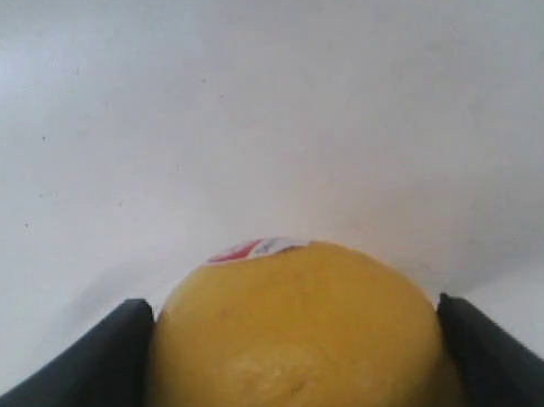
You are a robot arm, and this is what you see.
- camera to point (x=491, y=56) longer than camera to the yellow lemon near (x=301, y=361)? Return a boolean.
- true
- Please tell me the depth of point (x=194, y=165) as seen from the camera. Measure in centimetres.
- ~16 cm
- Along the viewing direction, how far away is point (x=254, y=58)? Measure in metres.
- ~0.14 m
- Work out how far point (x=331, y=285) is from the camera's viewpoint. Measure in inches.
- ~4 in
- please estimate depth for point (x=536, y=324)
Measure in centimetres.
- ~14 cm
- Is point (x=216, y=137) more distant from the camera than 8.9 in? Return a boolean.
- false
